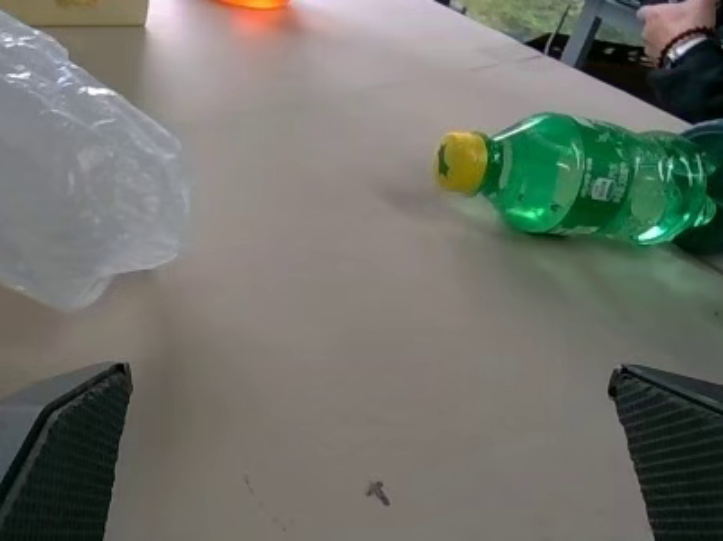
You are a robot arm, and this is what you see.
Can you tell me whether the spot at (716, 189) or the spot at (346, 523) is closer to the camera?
The spot at (346, 523) is nearer.
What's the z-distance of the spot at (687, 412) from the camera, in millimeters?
Maybe 89 mm.
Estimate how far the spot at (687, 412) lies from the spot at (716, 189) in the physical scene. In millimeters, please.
That's roughly 360 mm.
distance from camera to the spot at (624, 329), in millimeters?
That's 318 mm.
